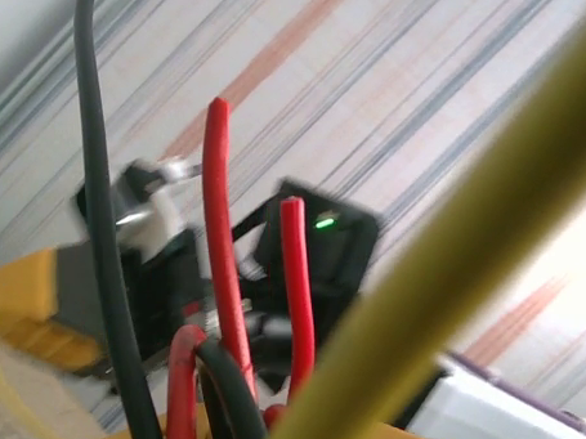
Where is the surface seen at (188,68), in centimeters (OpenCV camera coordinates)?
(-16.4, -23.6, 78.4)

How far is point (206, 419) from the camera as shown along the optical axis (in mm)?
79

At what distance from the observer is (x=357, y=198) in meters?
0.755

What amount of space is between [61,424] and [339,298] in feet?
1.594

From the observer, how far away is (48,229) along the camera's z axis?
2.539 feet

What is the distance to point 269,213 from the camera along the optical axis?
31.0cm

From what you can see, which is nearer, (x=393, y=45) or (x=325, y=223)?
(x=325, y=223)

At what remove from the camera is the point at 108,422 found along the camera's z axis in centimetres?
73.2

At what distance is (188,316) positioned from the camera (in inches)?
9.26

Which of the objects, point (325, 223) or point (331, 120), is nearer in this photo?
point (325, 223)

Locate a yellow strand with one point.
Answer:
(456, 268)

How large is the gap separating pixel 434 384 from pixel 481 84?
0.556m

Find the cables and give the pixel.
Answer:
(224, 229)

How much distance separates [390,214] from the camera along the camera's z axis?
753mm

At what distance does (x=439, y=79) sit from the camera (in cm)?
76.6

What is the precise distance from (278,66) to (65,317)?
0.635 m

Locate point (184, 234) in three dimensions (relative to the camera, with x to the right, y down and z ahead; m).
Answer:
(-0.057, 0.008, 0.259)

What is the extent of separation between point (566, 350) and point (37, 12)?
3.072ft
